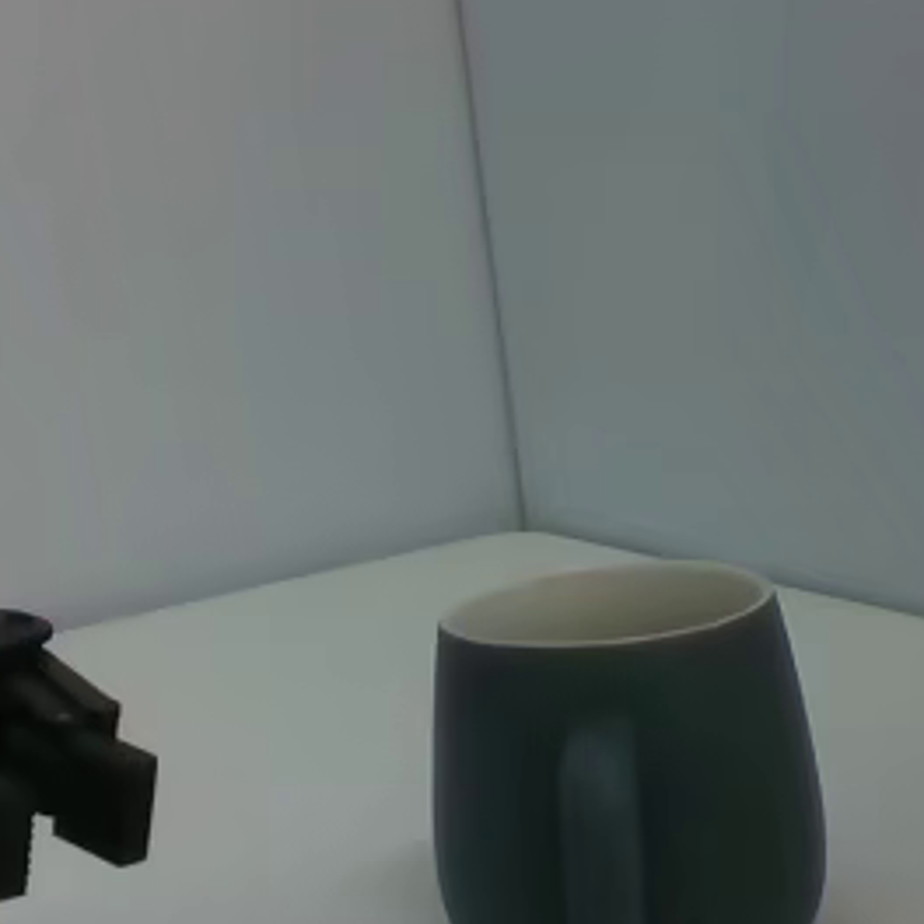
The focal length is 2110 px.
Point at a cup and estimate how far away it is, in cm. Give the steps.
Position in the image: (631, 785)
Edge pixels: (434, 815), (817, 770)
Size in pixels = sqrt((817 - 434)^2 + (815 - 770)^2) = 386 px
True size ≈ 9.1 cm
Distance = focal length * true size / size in pixels = 2110 * 9.1 / 386 = 49.7 cm
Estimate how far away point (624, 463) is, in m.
0.94
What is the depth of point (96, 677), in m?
0.83
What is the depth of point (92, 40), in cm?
89.3
